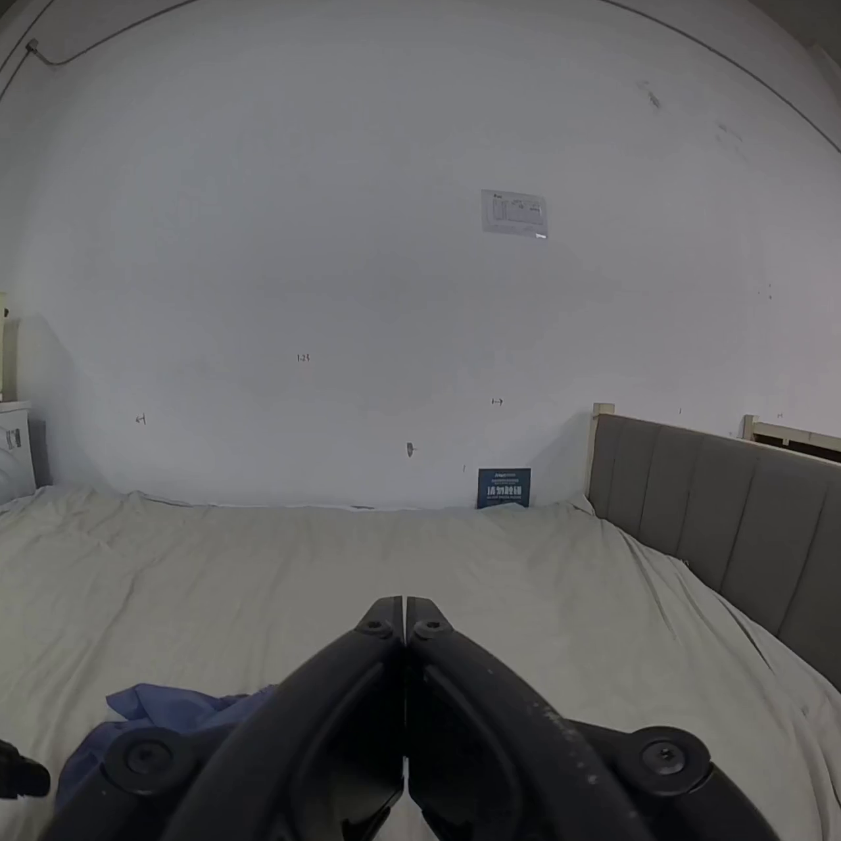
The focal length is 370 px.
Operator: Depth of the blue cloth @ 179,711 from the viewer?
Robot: Its depth is about 311 mm.
